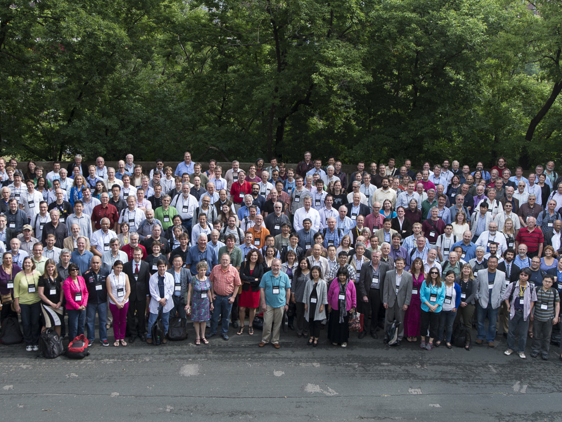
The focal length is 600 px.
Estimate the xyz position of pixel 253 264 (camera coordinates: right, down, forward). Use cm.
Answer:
(-45, 87, 978)

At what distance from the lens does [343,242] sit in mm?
10523

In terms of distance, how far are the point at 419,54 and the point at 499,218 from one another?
6.63m

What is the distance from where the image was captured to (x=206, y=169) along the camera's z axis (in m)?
18.0

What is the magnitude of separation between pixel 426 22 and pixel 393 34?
0.87 meters

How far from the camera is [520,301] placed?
9.60m

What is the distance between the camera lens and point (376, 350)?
9.54 metres

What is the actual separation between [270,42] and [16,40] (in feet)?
24.3

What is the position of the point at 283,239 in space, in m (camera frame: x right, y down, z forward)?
(0.04, 0.50, 10.69)

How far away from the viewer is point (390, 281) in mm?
9726

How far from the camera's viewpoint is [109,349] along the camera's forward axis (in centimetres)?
902

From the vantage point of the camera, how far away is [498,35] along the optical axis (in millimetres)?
17873

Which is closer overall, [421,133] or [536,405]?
[536,405]

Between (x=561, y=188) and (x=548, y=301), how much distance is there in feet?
14.9

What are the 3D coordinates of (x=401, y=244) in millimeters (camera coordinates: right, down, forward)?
(2141, 603, 11010)

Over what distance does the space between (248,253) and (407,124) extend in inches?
372

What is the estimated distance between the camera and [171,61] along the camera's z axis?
67.8ft

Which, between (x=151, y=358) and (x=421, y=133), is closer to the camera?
(x=151, y=358)

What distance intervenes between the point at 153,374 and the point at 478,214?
7.02 metres

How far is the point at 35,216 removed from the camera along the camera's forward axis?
36.2 ft

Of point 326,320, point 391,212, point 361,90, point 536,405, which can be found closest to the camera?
point 536,405

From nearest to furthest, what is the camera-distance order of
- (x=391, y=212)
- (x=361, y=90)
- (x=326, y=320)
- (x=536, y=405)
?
(x=536, y=405), (x=326, y=320), (x=391, y=212), (x=361, y=90)

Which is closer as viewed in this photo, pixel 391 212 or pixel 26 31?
pixel 391 212
